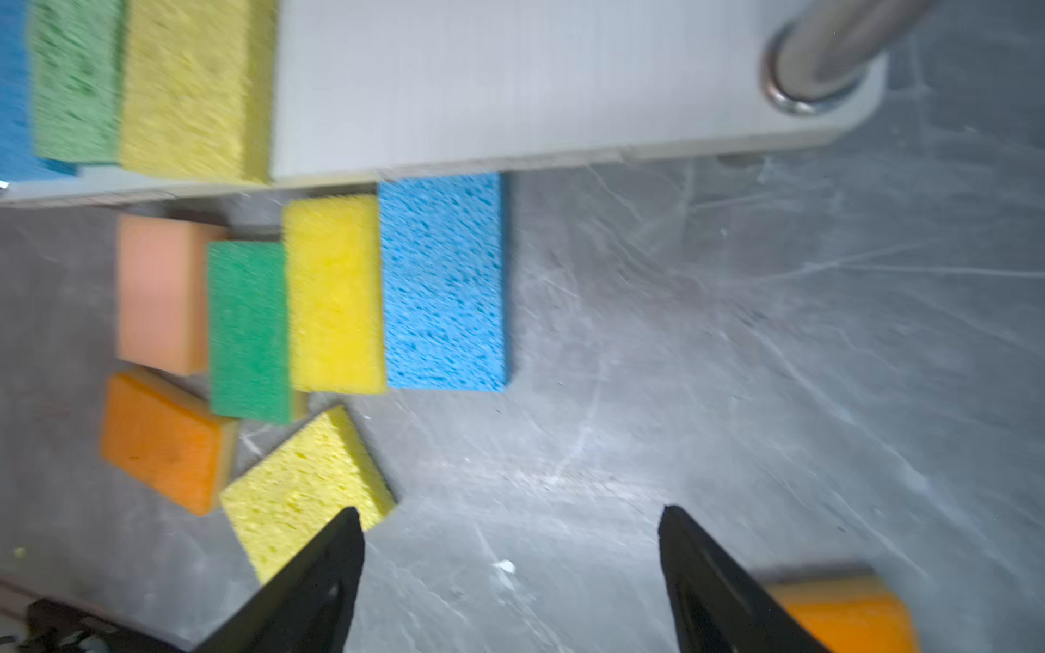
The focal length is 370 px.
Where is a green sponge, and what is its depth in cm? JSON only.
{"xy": [252, 393], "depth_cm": 25.2}
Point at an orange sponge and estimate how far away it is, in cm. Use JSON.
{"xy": [168, 443], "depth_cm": 27.7}
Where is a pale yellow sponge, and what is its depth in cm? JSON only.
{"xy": [332, 234], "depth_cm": 22.8}
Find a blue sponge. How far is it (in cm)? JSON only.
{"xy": [441, 216], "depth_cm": 21.2}
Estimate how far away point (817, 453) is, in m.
0.183
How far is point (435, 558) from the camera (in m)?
0.244
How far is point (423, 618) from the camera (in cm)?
24.9
